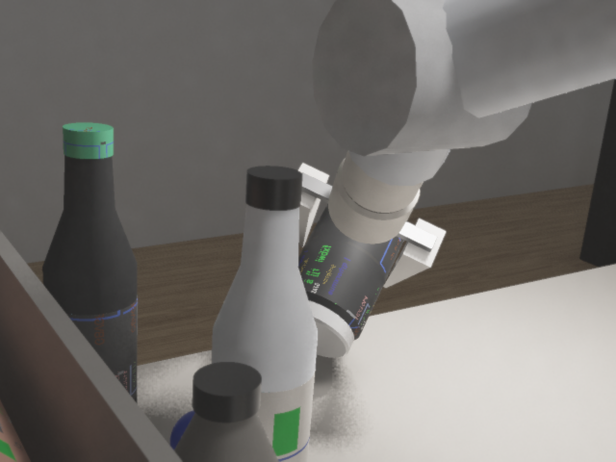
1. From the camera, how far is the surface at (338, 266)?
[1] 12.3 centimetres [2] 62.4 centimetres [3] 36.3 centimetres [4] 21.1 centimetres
2
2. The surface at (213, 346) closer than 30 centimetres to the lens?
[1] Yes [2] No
2
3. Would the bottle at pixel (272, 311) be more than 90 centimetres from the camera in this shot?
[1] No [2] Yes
1
